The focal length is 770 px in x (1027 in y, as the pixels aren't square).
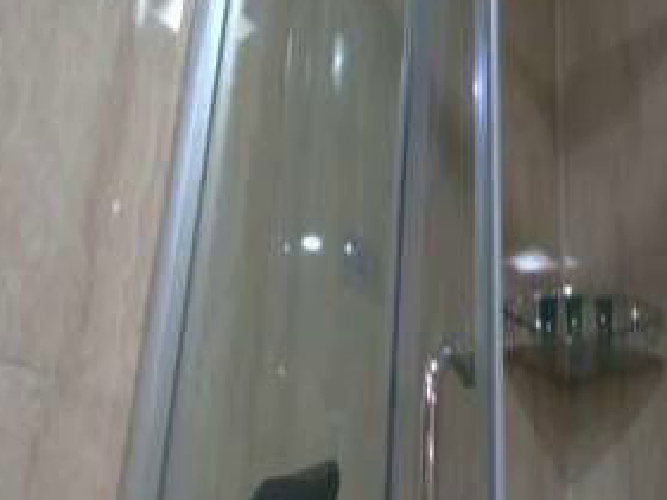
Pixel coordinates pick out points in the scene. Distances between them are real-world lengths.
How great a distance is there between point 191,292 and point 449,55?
1.248 feet

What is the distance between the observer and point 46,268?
86.7 centimetres

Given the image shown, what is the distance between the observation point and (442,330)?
644 millimetres

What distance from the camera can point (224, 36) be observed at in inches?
41.97

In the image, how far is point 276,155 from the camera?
36.81 inches

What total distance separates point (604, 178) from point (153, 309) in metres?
0.958

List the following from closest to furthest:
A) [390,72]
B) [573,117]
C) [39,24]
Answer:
[390,72] → [39,24] → [573,117]

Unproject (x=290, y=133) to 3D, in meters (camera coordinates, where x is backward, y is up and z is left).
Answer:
(-0.928, 0.103, 0.046)

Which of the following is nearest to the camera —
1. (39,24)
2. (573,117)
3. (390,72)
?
(390,72)

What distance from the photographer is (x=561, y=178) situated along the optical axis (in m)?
1.547

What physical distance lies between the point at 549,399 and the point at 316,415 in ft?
2.580

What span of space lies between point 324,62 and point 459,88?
0.246 m

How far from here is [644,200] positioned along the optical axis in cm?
142.6

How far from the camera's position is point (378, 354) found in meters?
0.696

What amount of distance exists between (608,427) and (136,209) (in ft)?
2.935

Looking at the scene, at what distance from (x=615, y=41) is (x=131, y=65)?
3.321 feet

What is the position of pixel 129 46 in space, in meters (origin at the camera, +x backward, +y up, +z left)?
(-0.986, 0.185, 0.238)

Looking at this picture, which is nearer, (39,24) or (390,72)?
(390,72)

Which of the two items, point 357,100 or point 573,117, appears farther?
point 573,117

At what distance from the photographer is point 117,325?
2.955 feet

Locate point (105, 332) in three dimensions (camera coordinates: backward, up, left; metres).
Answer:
(-0.889, -0.066, 0.237)

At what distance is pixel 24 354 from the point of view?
0.836m
